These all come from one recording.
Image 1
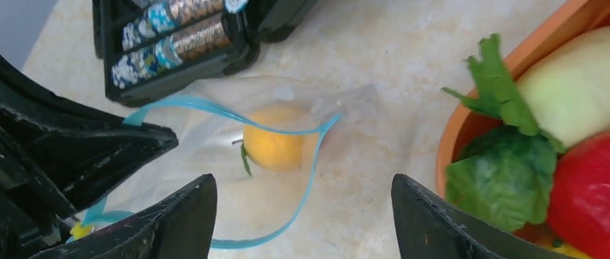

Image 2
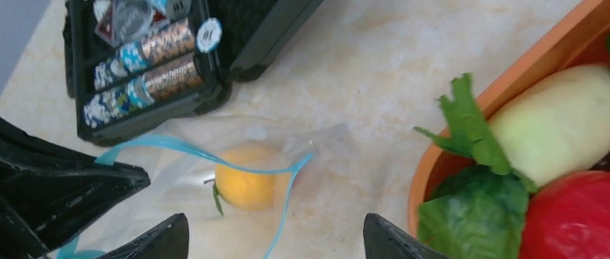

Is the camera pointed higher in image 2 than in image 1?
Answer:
Yes
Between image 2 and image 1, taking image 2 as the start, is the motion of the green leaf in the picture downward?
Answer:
No
